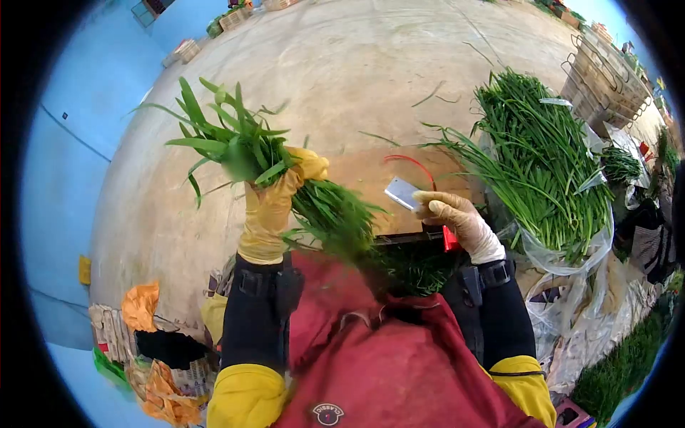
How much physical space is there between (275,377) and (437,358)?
0.229 meters

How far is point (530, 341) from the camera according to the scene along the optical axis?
24.2 cm

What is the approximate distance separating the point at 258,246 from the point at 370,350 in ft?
0.685

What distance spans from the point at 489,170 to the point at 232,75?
2.353m

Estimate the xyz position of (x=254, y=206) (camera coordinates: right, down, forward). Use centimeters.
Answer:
(-12.2, -1.0, 24.2)

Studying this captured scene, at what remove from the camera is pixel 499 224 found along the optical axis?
0.680 m

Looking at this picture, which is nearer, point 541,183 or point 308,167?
point 308,167

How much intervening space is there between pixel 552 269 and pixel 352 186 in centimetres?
66.3

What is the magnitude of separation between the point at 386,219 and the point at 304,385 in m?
0.506

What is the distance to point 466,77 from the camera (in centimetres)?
112.0

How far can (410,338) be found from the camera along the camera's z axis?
0.298 m

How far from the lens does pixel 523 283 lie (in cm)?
77.9

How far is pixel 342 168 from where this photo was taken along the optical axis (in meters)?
0.765

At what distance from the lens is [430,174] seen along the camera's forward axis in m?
0.660

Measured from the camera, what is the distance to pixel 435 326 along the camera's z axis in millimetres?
349

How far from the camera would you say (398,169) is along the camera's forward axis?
68.6 centimetres

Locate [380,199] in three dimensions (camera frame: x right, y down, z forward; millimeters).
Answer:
(73, -46, 678)

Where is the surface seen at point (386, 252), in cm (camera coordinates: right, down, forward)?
(10.2, 12.8, 73.1)

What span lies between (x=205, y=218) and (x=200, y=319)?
23.80 inches
